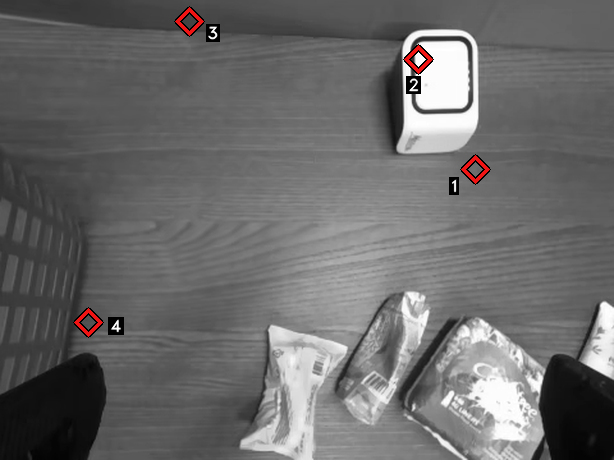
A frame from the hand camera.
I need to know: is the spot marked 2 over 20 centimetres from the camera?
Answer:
yes
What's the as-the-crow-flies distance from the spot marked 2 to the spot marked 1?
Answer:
~15.9 centimetres
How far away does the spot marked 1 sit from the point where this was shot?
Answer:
~52.6 centimetres
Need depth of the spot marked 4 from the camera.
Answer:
~45.2 centimetres
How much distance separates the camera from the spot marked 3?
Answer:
~53.0 centimetres
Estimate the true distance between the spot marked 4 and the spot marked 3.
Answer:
~38.5 centimetres
